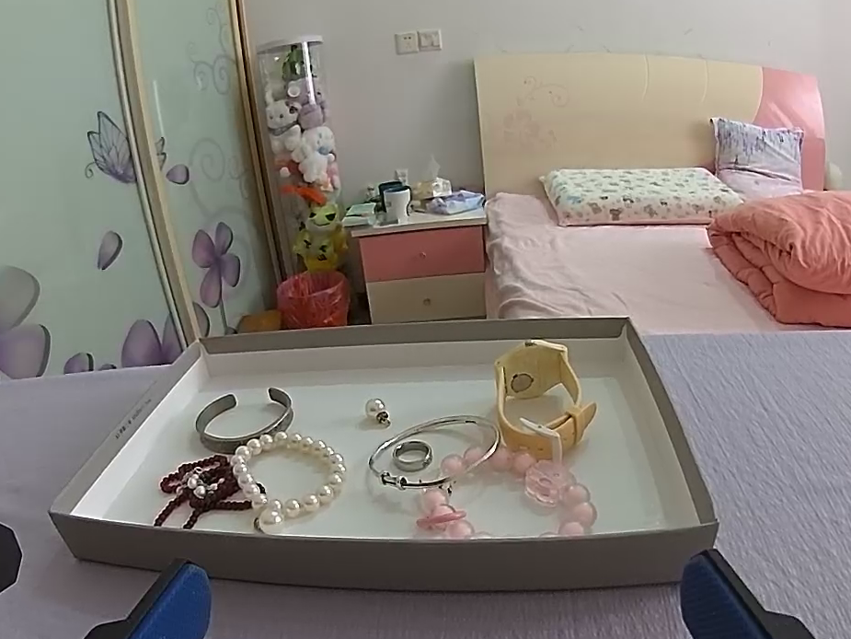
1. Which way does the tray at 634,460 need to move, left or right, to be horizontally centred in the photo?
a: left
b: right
a: left
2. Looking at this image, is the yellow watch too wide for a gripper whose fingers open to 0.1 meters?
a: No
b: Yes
a: No
